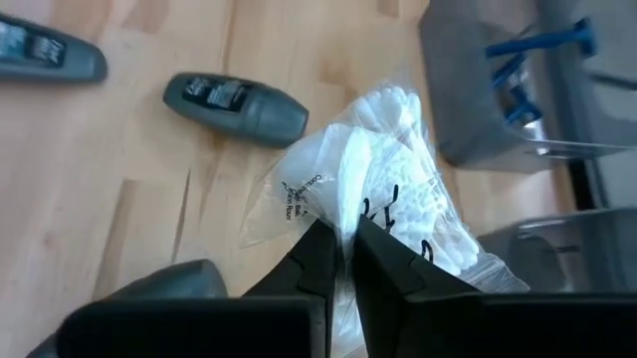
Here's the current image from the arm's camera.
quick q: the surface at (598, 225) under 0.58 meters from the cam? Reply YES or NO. YES
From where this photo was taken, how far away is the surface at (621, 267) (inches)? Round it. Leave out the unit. 10
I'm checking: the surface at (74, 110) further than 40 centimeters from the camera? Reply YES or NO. NO
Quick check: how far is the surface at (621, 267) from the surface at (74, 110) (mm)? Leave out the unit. 433
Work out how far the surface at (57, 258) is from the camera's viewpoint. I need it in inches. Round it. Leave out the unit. 8
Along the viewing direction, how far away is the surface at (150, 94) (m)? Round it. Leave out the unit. 0.26
